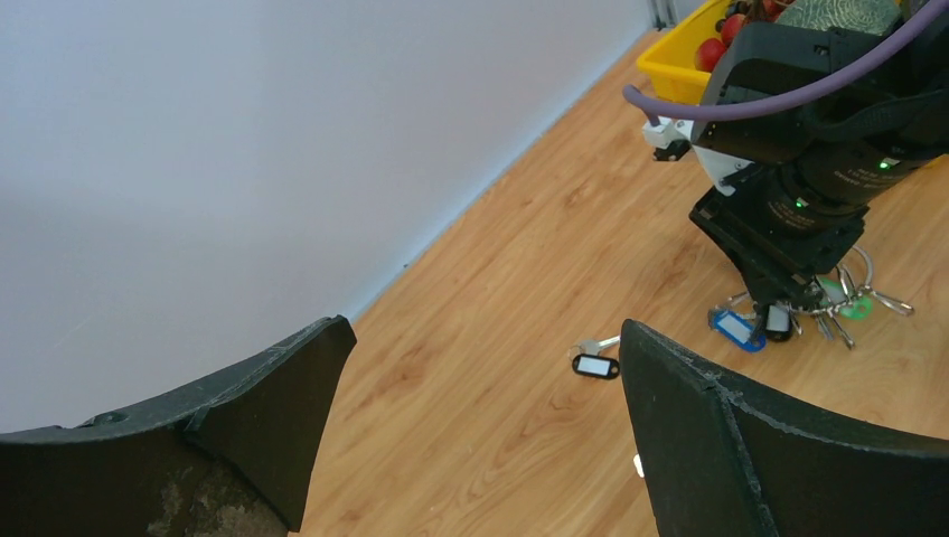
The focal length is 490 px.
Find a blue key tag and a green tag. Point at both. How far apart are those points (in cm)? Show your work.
Blue key tag: at (730, 323), depth: about 43.1 cm
Green tag: at (855, 312), depth: about 39.1 cm
Difference across the image: about 8.4 cm
Depth difference = 43.1 - 39.1 = 4.0 cm
Straight-line distance = sqrt(difference across the image^2 + depth difference^2) = sqrt(8.4^2 + 4.0^2) = 9.3 cm
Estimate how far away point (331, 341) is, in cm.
14.0
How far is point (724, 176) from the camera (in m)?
0.355
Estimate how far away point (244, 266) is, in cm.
60.6
